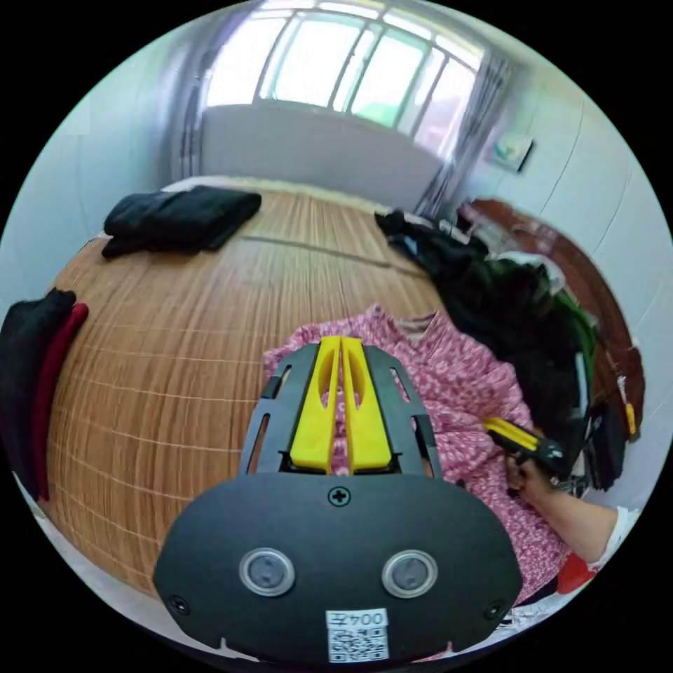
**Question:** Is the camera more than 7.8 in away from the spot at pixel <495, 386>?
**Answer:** yep

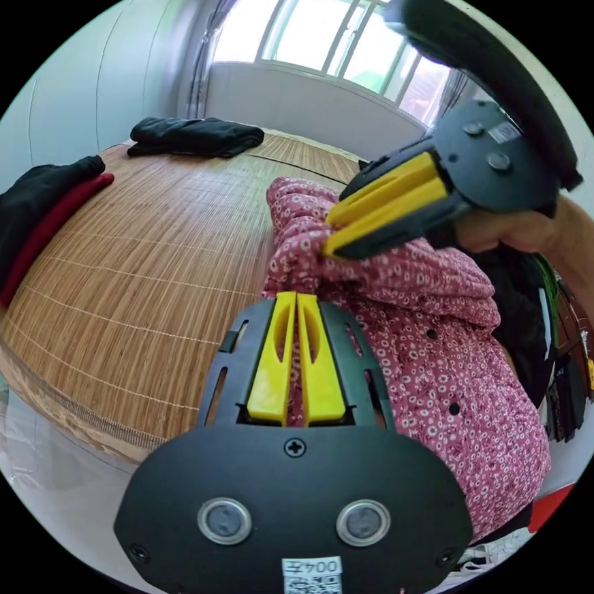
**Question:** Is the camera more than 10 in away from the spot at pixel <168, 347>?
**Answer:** nope

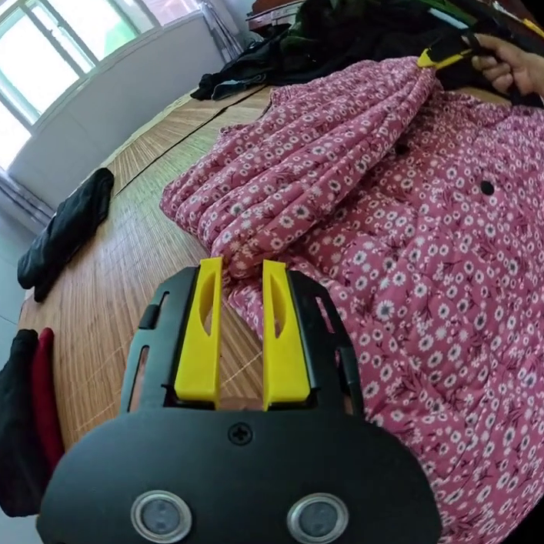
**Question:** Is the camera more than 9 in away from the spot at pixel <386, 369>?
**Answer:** nope

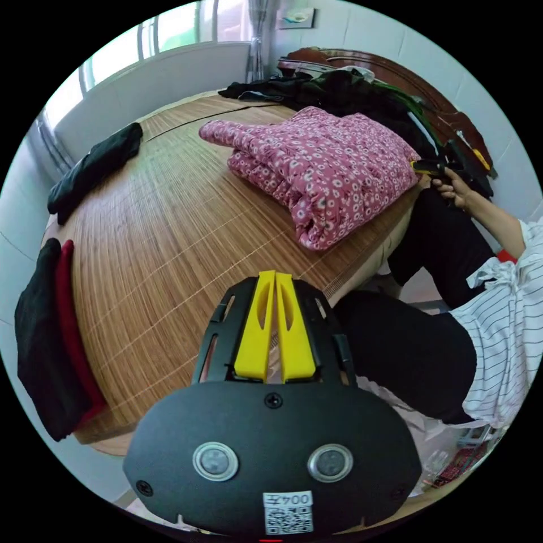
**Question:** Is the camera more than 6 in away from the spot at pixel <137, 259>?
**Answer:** yep

